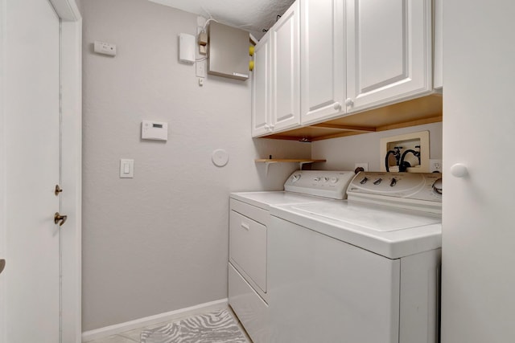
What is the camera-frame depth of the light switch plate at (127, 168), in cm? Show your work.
Opposite edges: (126, 158), (126, 178)
True span parallel to the image plane ≈ 13.9 cm
Apparent span = 178 - 158 = 20 px
Focal length ≈ 240 px
Distance from the camera = focal length × true span / apparent span = 240 × 13.9 / 20 = 166.8 cm
